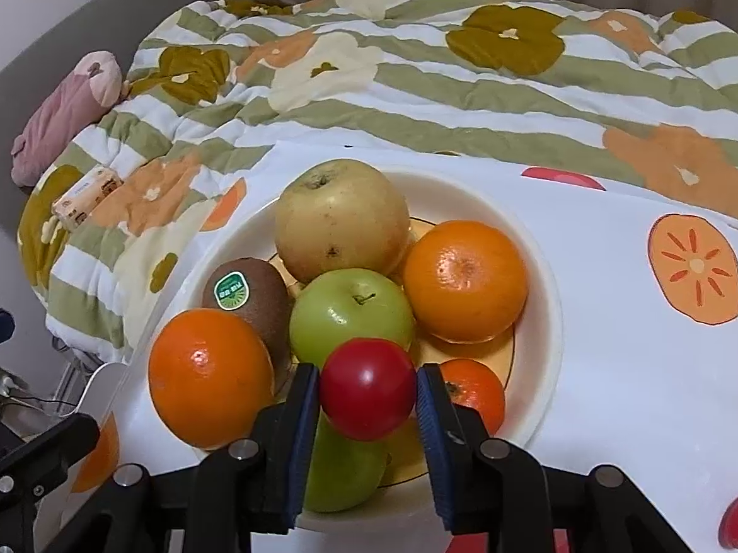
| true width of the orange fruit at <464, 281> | 5 centimeters |
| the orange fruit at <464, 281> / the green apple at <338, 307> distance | 5 centimeters |
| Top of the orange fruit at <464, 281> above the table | 5 centimeters |
